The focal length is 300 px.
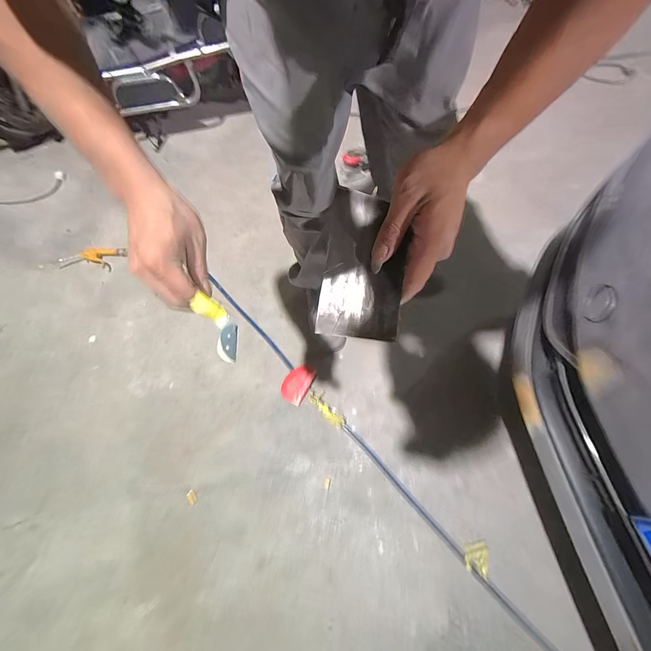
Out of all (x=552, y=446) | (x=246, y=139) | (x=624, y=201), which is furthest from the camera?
(x=246, y=139)

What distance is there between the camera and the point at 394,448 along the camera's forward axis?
0.773 metres

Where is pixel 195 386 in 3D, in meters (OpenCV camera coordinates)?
(-0.376, 0.176, 0.858)

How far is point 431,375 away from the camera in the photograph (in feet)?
2.795

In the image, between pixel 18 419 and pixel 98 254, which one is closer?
pixel 18 419

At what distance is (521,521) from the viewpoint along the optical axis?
2.276 feet

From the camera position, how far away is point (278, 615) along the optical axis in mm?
641

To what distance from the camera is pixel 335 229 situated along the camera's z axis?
11.06 inches

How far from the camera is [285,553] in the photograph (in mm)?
687

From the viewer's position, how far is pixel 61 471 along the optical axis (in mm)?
759

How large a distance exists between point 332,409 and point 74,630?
0.709 m

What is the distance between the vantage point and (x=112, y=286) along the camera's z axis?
1023 millimetres

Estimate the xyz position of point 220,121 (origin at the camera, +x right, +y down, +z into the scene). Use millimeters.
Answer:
(-501, -975, 1415)

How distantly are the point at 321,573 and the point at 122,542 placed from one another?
1.549 feet

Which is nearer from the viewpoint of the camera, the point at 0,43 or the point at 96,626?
the point at 0,43

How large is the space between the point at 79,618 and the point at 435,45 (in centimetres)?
125.6

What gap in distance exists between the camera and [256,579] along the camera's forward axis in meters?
0.667

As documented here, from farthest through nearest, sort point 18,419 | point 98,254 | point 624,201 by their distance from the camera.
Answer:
1. point 98,254
2. point 18,419
3. point 624,201

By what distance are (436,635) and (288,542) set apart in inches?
14.10

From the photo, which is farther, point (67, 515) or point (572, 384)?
point (67, 515)

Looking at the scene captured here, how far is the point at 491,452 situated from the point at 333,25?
923mm

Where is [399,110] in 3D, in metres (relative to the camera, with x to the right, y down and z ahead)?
(0.128, -0.373, 0.513)

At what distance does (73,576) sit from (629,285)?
46.54 inches
